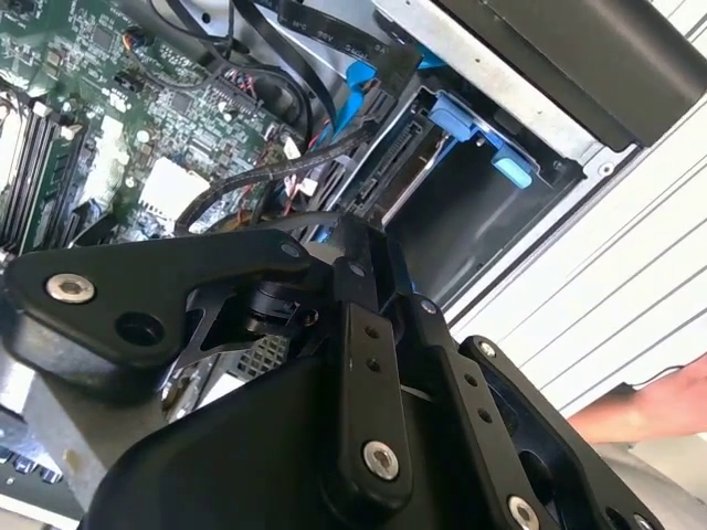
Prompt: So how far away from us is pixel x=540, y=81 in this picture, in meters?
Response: Maybe 0.142m.

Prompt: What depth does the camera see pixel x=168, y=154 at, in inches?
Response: Approximately 12.7in.

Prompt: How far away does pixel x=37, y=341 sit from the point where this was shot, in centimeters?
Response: 6.4cm, roughly.

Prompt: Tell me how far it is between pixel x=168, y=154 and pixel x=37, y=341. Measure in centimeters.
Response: Close to 28.8cm.

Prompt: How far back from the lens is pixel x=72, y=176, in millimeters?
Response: 336mm.

